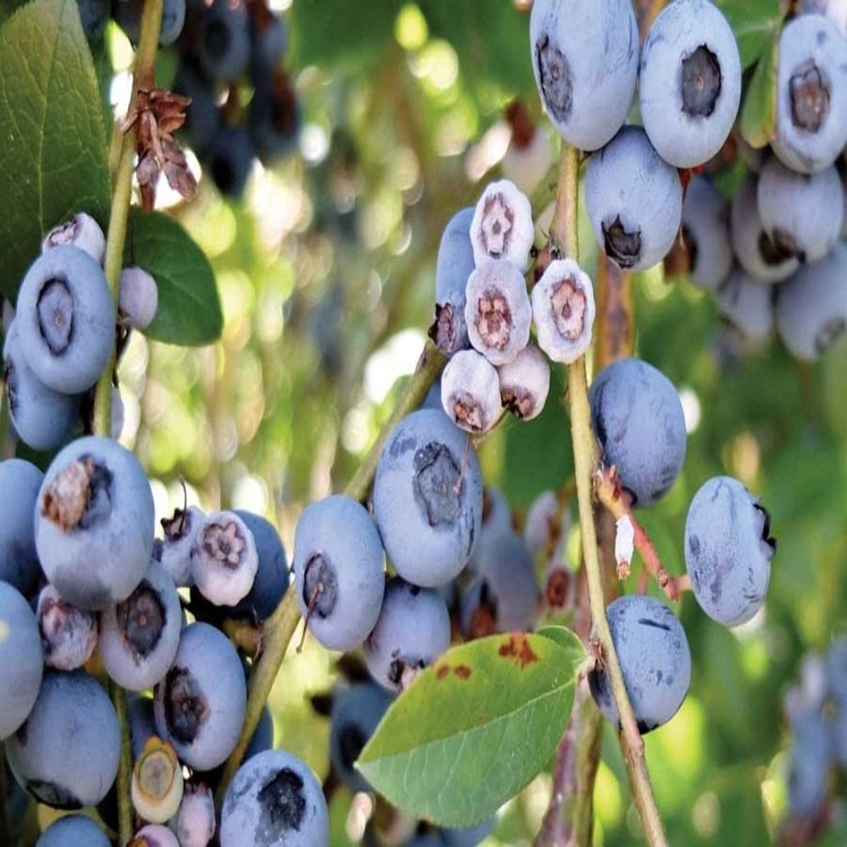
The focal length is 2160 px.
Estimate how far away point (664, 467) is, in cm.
19.3
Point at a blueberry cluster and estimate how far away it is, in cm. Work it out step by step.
Position in the image: (502, 312)
Edge pixels: (499, 420), (502, 179)
Apparent size = √((502 - 499)² + (420 - 179)²) = 241 px
Actual size ≈ 2.0 cm
Depth = focal length · actual size / apparent size = 2160 · 2.0 / 241 = 17.9 cm
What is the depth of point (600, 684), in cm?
18.2
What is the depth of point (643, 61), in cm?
18.9
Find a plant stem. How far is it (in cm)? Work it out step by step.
Position in the image: (290, 605)
Edge pixels: (215, 798), (432, 344)
Apparent size = √((432 - 215)² + (798 - 344)²) = 503 px
Actual size ≈ 4.4 cm
Depth = focal length · actual size / apparent size = 2160 · 4.4 / 503 = 18.9 cm
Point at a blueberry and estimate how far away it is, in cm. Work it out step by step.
Position in the image: (428, 497)
Edge pixels: (426, 409), (429, 585)
Apparent size = √((429 - 426)² + (585 - 409)²) = 176 px
Actual size ≈ 1.5 cm
Depth = focal length · actual size / apparent size = 2160 · 1.5 / 176 = 18.4 cm
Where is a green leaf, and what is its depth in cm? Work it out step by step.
Position in the image: (474, 727)
Edge pixels: (388, 799), (579, 641)
Apparent size = √((579 - 388)² + (799 - 641)²) = 248 px
Actual size ≈ 2.0 cm
Depth = focal length · actual size / apparent size = 2160 · 2.0 / 248 = 17.4 cm
